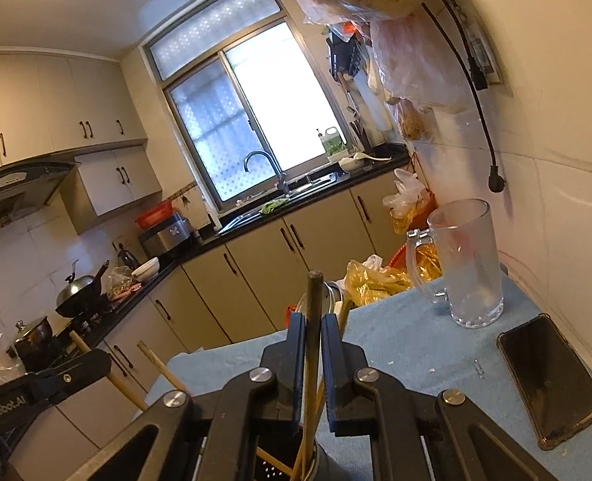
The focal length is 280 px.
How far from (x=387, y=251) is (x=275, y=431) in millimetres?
1421

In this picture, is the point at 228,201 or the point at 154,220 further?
the point at 228,201

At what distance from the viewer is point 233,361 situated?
18.88 inches

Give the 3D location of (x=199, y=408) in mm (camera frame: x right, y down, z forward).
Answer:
(-28, 47, 65)

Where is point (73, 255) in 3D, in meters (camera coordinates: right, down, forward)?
(-1.439, 0.083, 1.370)

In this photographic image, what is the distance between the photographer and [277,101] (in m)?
1.84

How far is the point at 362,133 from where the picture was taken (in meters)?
1.64

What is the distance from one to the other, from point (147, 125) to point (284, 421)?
2.41 meters

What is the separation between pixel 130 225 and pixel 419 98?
2.15 metres

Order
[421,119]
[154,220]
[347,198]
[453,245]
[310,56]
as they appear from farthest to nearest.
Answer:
1. [154,220]
2. [310,56]
3. [347,198]
4. [421,119]
5. [453,245]

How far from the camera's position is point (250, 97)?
6.078 ft

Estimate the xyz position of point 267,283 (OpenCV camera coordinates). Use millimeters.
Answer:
(-162, 245, 1573)

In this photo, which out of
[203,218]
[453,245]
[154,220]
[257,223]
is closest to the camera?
[453,245]

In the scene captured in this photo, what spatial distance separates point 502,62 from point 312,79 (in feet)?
5.66

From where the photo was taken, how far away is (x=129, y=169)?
1.75 m

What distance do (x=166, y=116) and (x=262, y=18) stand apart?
1065mm

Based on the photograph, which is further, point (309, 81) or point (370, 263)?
point (309, 81)

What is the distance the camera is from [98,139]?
4.594ft

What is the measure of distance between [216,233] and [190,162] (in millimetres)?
710

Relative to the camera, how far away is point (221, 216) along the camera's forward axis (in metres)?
2.02

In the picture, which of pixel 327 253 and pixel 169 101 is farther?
pixel 169 101

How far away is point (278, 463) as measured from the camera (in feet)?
0.57

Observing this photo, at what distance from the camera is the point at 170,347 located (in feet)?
4.19
